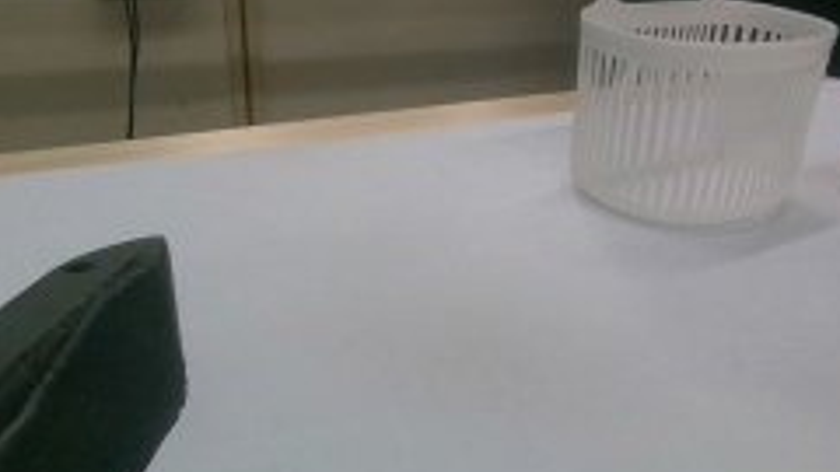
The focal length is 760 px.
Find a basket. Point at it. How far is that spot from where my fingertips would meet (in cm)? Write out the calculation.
Where the fingertips would meet: at (525, 267), depth ≈ 11.4 cm
Basket: at (698, 68), depth ≈ 33.7 cm
Forward = object depth − fingertip depth = 33.7 − 11.4 = 22.3 cm
Right of the fingertips ≈ 9.6 cm
Down from the fingertips ≈ -7.4 cm
Total distance = √(forward² + right² + down²) = √(22.3² + 9.6² + (-7.4)²) = 25.4 cm
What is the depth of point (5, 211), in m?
0.355
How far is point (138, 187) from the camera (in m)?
0.385
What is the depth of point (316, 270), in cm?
32.3
